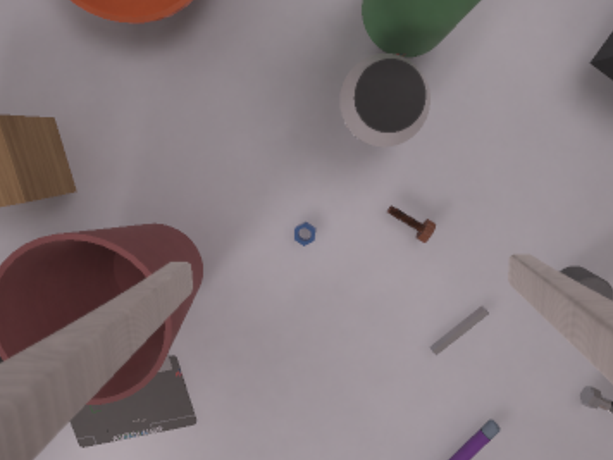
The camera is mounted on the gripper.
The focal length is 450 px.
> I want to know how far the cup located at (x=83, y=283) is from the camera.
about 28.1 centimetres
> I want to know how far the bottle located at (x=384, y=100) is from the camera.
about 18.6 centimetres
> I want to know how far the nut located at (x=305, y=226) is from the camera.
about 28.5 centimetres
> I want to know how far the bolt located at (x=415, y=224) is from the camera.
about 27.5 centimetres
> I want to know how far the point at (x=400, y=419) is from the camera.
about 31.5 centimetres
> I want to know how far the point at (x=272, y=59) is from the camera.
about 27.3 centimetres
